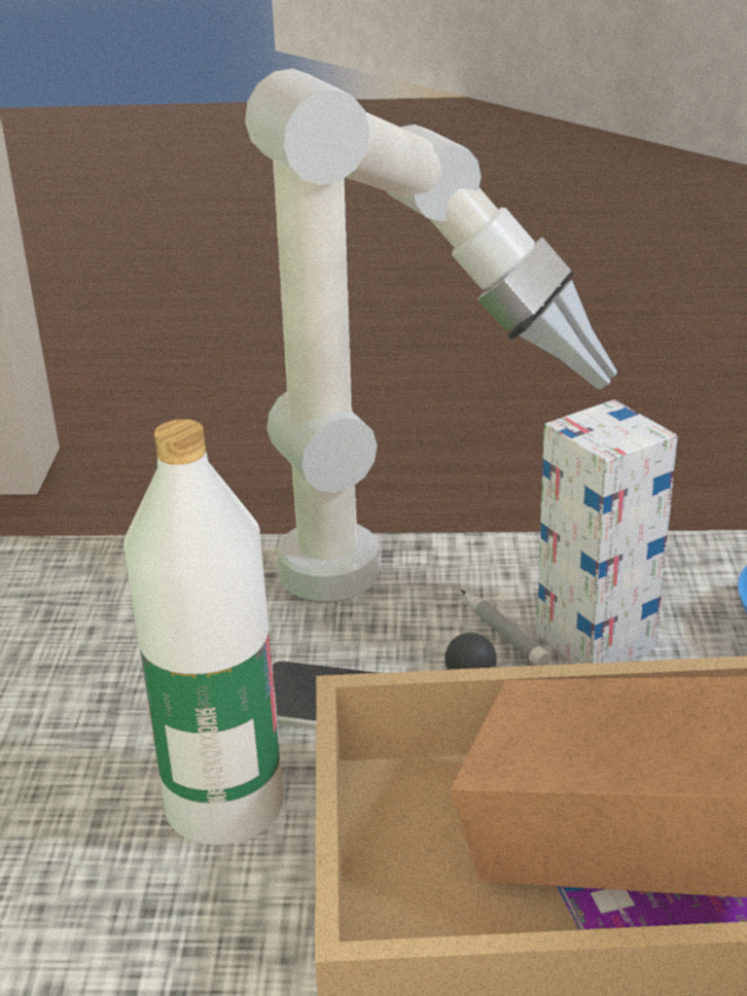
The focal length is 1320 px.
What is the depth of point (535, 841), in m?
0.858
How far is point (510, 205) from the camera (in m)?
4.062
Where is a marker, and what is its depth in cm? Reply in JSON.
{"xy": [509, 630], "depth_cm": 112.4}
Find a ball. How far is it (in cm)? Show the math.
Position in the image: (470, 653)
Edges: (446, 651), (494, 649)
Span in pixels = √((494 − 446)² + (651 − 649)²) = 48 px
Real span ≈ 3.9 cm
Depth = focal length × real span ÷ span in pixels = 1320 × 3.9 ÷ 48 = 107.2 cm
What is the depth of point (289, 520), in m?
2.549
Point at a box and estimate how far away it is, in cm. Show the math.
Position in the image: (603, 533)
Edges: (541, 529), (666, 534)
Span in pixels = √((666 − 541)² + (534 − 529)²) = 125 px
Real span ≈ 10.0 cm
Depth = focal length × real span ÷ span in pixels = 1320 × 10.0 ÷ 125 = 105.6 cm
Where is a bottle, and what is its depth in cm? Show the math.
Position in the image: (204, 646)
Edges: (138, 641), (268, 622)
Span in pixels = √((268 − 138)² + (641 − 622)²) = 131 px
Real span ≈ 8.6 cm
Depth = focal length × real span ÷ span in pixels = 1320 × 8.6 ÷ 131 = 86.7 cm
